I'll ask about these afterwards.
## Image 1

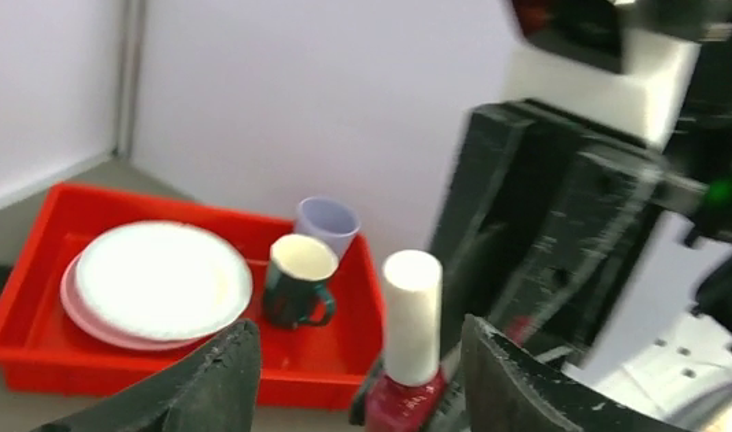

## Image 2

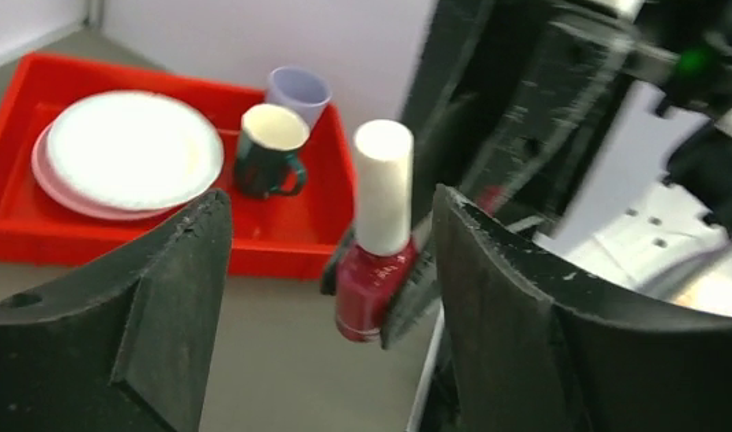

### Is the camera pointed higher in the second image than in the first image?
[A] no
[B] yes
A

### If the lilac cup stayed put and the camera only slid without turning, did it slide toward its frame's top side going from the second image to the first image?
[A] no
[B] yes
B

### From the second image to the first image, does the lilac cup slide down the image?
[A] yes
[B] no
A

